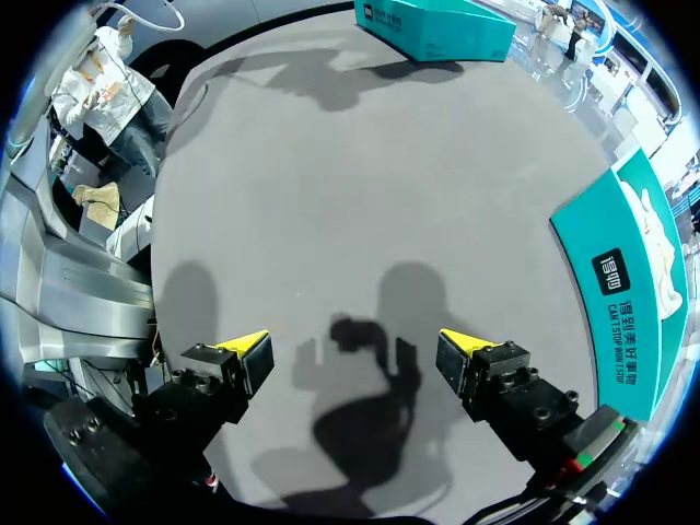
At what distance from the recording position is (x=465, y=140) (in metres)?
0.293

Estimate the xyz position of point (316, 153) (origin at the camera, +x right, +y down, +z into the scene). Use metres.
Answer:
(-0.055, -0.139, 0.306)

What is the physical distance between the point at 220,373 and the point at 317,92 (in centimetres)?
44.6

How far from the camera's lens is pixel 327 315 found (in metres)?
0.242

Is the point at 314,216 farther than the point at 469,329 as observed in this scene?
Yes

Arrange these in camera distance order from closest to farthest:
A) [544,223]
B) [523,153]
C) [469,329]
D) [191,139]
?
[469,329]
[544,223]
[523,153]
[191,139]

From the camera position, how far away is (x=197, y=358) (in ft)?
0.209

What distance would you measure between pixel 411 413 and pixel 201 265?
325 millimetres

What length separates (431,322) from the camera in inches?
9.04

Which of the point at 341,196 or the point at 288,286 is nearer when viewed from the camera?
the point at 288,286

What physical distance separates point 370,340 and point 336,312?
0.047 meters

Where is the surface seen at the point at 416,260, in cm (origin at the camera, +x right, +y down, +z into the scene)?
(6.7, 1.0, 25.0)

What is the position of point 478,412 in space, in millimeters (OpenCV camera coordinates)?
(47, 62, 63)

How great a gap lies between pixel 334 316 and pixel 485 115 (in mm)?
403

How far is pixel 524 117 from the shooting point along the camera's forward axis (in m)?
0.304

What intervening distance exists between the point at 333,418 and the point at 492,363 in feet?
0.707

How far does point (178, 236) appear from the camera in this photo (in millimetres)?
292

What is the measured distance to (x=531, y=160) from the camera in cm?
27.6

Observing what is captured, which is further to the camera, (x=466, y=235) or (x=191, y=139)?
(x=191, y=139)

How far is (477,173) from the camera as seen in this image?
27.5 centimetres

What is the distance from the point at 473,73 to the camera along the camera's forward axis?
1.148 ft

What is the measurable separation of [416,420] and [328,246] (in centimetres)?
22.4

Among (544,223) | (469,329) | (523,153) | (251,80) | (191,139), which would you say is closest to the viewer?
(469,329)
